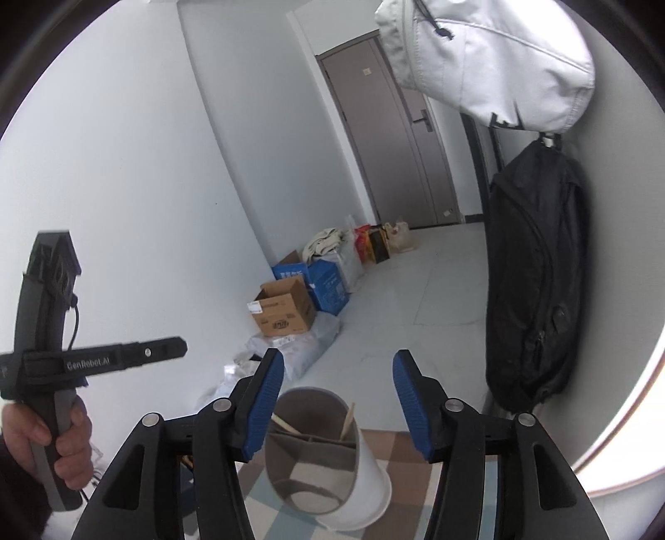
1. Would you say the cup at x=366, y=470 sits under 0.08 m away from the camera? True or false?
False
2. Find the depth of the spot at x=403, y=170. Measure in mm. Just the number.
1944
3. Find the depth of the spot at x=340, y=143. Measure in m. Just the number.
1.967
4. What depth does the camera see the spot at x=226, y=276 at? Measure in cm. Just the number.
108.8
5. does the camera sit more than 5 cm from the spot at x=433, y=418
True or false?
True
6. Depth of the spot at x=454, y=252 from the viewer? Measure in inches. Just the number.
62.1
